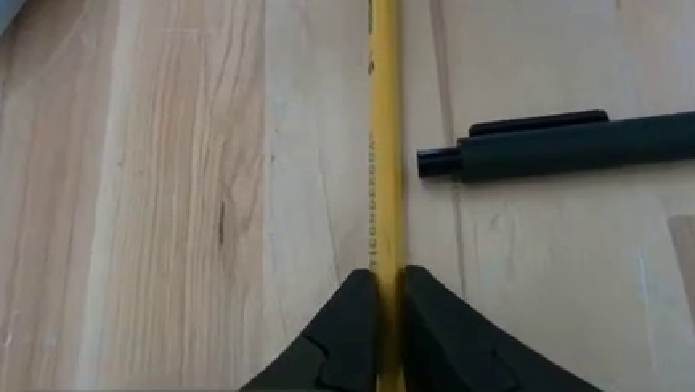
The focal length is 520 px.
1. i need the depth for the point at (7, 277)
Roughly 10.4 centimeters.
2. Tell me the distance from the camera to the point at (244, 283).
Roughly 9.6 centimeters.
3. Say the depth of the point at (76, 341).
Roughly 9.8 centimeters.
